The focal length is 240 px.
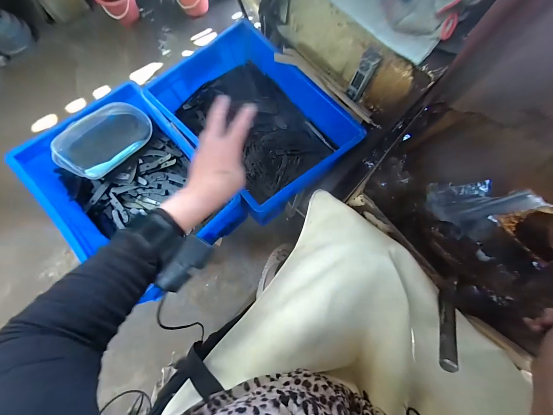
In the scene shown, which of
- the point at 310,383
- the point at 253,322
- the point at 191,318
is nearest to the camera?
the point at 310,383

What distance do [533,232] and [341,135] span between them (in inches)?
17.26

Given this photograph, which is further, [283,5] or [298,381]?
[283,5]

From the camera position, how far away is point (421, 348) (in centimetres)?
36.5

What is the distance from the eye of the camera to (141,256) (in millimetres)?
264

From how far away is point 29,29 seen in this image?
4.701ft

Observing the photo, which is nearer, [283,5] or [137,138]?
[283,5]

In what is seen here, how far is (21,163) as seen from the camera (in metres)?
0.487

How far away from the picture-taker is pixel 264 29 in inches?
23.89

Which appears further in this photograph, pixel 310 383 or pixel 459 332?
pixel 459 332

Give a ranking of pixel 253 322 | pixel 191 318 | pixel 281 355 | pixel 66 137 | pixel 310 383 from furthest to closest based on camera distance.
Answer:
1. pixel 191 318
2. pixel 66 137
3. pixel 253 322
4. pixel 281 355
5. pixel 310 383

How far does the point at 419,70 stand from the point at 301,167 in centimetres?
29.9

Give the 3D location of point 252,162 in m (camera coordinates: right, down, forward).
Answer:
(-0.060, -0.113, 0.608)

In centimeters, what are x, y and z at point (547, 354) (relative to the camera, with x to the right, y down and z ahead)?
(32.7, 17.7, 29.0)

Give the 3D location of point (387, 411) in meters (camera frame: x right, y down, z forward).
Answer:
(0.156, 0.287, 0.338)

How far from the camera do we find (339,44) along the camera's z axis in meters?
0.493

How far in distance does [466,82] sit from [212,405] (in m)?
0.578

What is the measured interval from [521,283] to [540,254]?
108mm

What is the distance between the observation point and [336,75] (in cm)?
56.8

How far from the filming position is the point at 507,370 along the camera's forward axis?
0.328 meters

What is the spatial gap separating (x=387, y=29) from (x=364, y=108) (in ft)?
0.571

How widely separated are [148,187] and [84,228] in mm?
152

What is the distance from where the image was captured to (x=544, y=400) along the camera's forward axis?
279 millimetres
